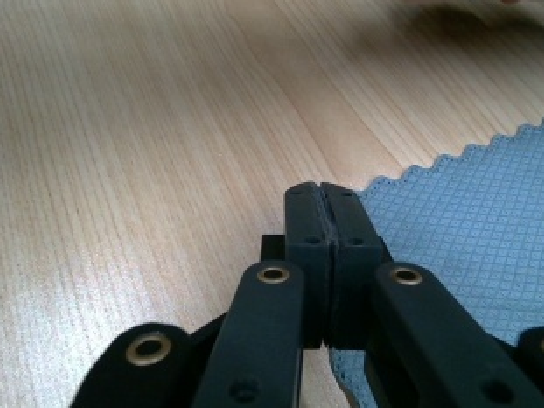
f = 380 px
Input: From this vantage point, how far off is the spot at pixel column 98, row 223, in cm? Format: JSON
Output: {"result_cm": 11}
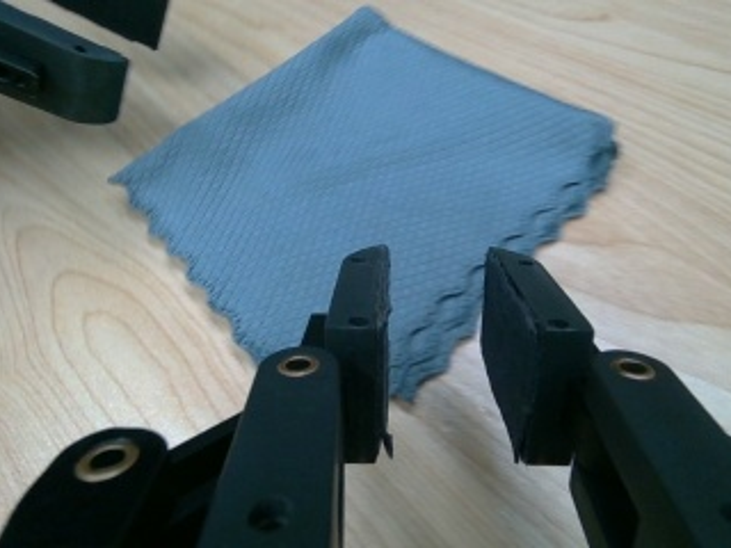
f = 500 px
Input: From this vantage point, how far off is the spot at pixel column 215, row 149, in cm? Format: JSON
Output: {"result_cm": 18}
